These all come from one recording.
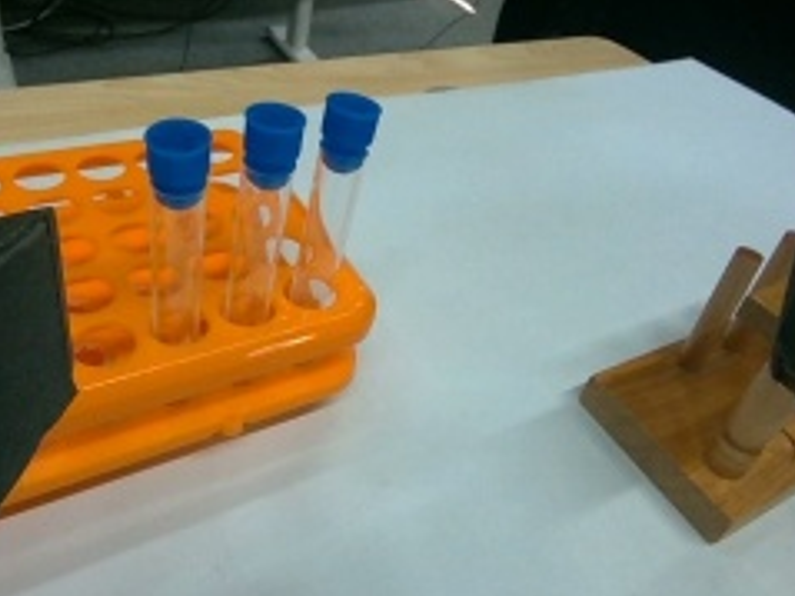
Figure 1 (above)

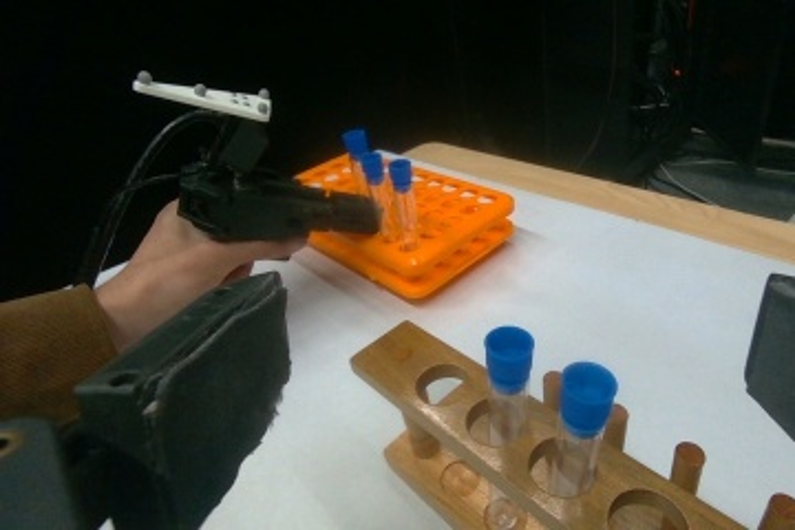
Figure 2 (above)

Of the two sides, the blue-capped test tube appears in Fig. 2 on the right.
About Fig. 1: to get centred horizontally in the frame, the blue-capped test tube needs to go right.
